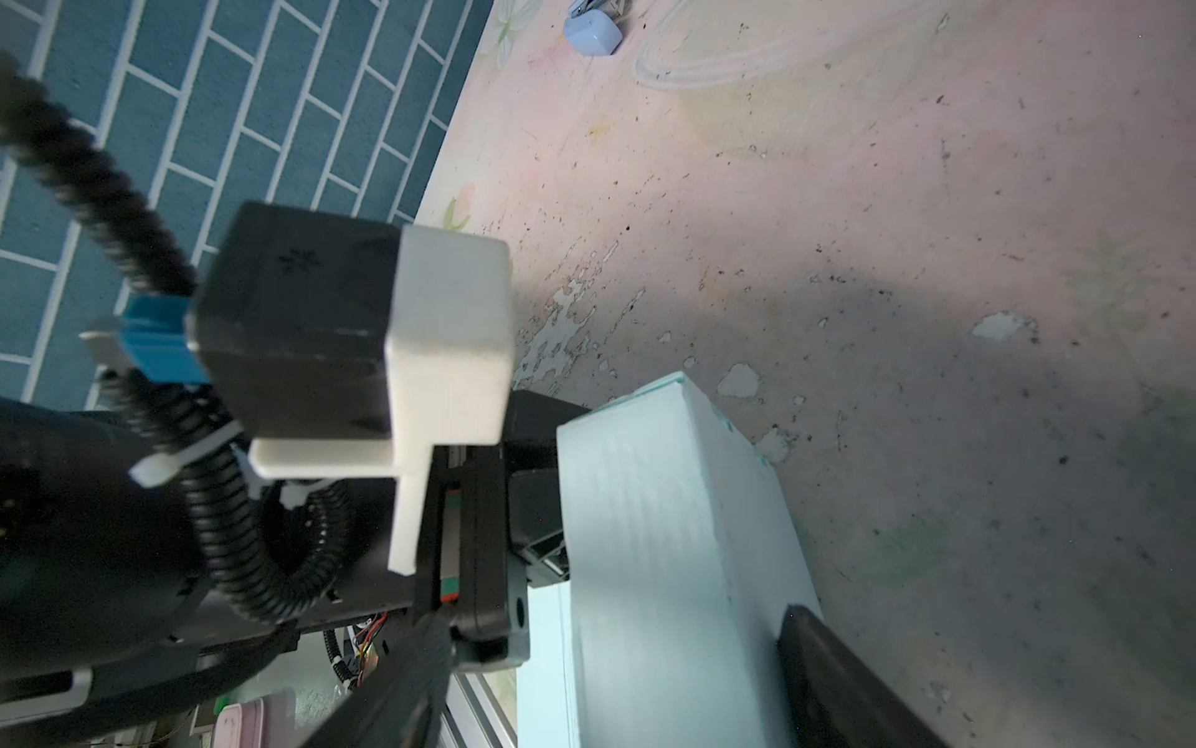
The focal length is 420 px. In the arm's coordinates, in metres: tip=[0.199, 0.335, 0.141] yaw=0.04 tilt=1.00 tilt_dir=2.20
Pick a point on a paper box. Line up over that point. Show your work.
Paper box: pixel (659, 520)
Going straight down, the gripper lands at: (603, 633)
Gap right in the image ≈ 0.013 m
Gap up in the image ≈ 0.023 m
Image right, in the arm's axes = (cos(yaw), sin(yaw)) = (cos(0.04), sin(0.04)) = (0.999, 0.040)
Image up, in the arm's axes = (-sin(yaw), cos(yaw)) = (-0.040, 0.999)
Move = gap right * image right + gap up * image up = 0.013 * (0.999, 0.040) + 0.023 * (-0.040, 0.999) = (0.012, 0.023) m
Target = tip + move = (0.199, 0.335) + (0.012, 0.023) = (0.211, 0.358) m
Distance to move = sqrt(0.012^2 + 0.023^2) = 0.026 m
Lined up before the move (within 0.02 m)? 0.026 >= 0.02, so no
